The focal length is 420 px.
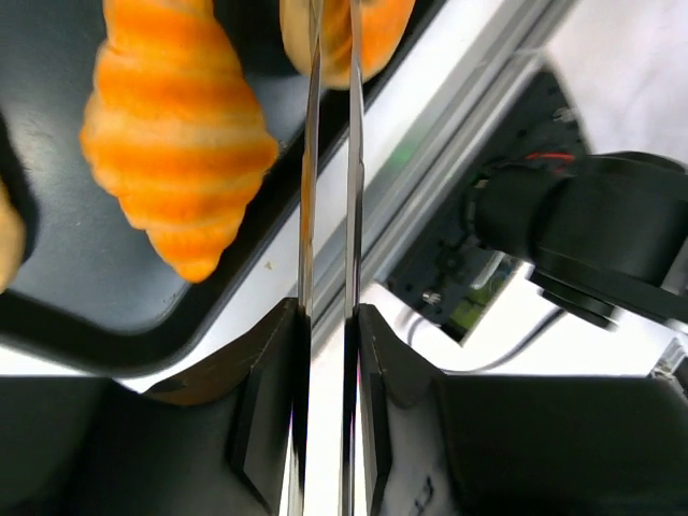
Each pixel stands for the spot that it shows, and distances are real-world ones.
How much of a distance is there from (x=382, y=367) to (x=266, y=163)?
13.9 cm

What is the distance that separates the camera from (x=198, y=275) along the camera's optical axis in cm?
22.1

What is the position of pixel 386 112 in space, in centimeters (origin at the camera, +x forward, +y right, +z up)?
(26.3, 2.6, 9.3)

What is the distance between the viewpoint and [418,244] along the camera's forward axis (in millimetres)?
305

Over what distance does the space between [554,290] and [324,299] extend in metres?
0.14

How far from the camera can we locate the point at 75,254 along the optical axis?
0.21 meters

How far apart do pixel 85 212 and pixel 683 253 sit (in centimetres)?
28.2

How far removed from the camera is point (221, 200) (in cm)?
19.2

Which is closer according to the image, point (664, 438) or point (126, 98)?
point (664, 438)

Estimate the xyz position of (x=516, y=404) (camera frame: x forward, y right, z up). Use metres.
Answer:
(0.032, 0.013, -0.011)

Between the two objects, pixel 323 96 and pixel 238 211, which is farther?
pixel 323 96

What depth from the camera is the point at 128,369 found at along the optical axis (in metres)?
0.22

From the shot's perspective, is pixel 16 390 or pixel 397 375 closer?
pixel 16 390

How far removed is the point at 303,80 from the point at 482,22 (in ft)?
0.43

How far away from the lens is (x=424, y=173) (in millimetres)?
297

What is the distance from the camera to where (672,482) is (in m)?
0.03

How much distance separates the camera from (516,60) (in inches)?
11.96
